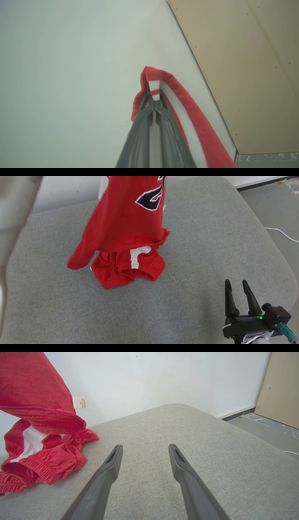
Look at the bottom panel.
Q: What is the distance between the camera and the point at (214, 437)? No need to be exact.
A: About 10in from the camera.
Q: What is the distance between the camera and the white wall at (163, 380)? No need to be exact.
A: About 24in from the camera.
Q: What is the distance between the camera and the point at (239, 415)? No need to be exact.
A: About 34in from the camera.
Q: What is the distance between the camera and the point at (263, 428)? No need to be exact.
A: About 28in from the camera.
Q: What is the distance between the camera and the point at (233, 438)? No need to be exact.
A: About 10in from the camera.
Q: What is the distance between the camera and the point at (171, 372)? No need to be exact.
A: About 24in from the camera.
